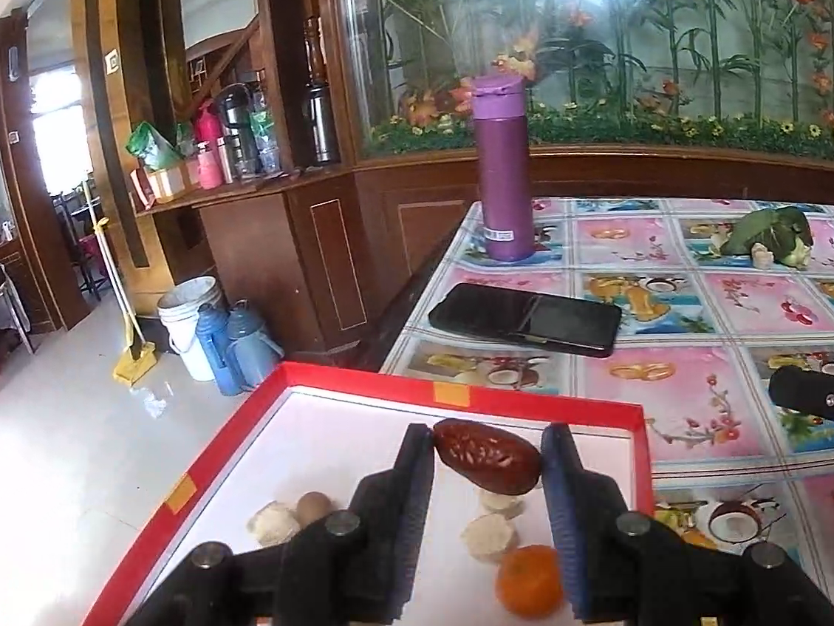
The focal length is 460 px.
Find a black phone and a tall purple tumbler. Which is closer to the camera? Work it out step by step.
Black phone: at (547, 321), depth ~ 40.3 cm
Tall purple tumbler: at (498, 101), depth ~ 46.2 cm
Compare the depths: 40.3 < 46.2
Answer: black phone
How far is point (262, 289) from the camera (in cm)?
154.9
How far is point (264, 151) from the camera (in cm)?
148.0
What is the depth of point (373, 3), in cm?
119.2
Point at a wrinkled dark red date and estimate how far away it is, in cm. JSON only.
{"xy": [493, 458], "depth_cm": 11.9}
